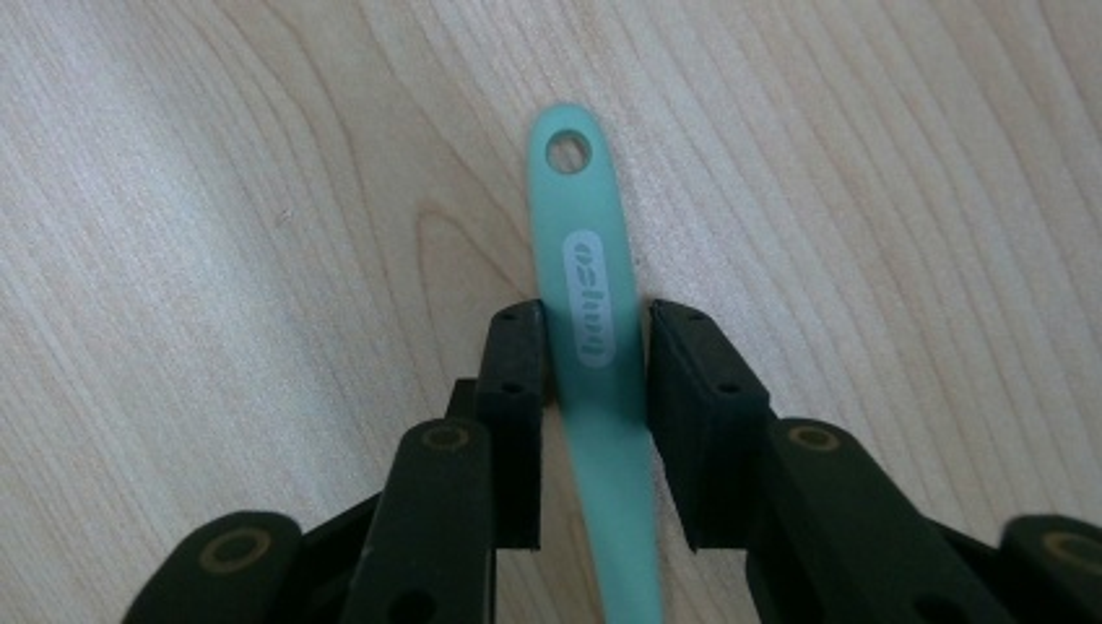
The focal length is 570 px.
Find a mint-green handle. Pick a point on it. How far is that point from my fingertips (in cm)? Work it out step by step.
Where the fingertips would meet: at (594, 344), depth ≈ 11.2 cm
Mint-green handle: at (580, 232), depth ≈ 10.5 cm
Forward = object depth - fingertip depth = 10.5 - 11.2 = -0.7 cm
Right of the fingertips ≈ -0.3 cm
Down from the fingertips ≈ -2.1 cm
Distance = √(forward² + right² + down²) = √((-0.7)² + (-0.3)² + (-2.1)²) = 2.2 cm
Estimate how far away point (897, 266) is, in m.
0.11
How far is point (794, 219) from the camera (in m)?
0.11
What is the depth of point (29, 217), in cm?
10.8
